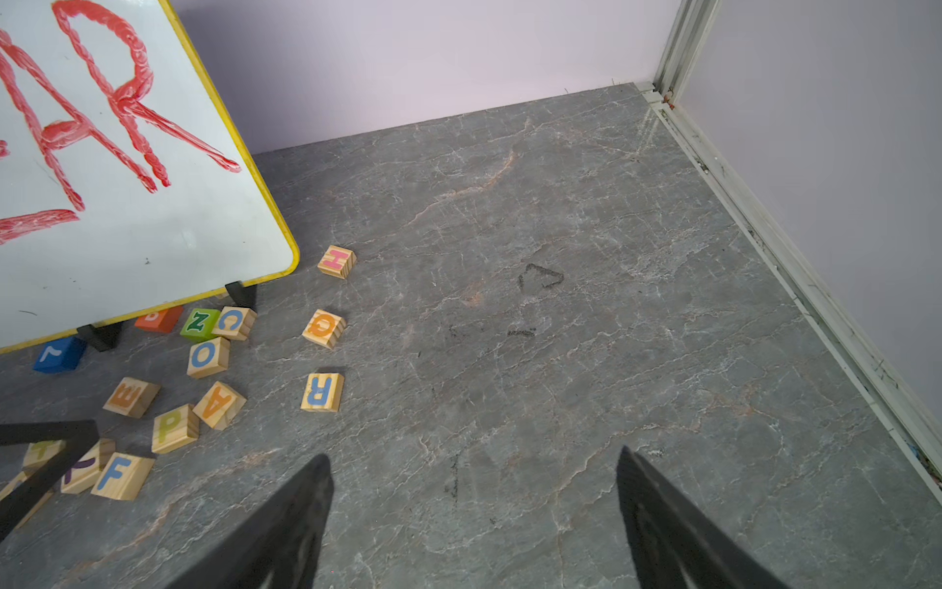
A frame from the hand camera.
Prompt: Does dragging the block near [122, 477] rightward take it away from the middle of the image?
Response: No

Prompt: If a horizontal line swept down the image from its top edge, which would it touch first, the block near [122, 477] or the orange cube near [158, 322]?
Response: The orange cube

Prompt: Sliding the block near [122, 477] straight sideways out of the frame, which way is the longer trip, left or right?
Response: Right

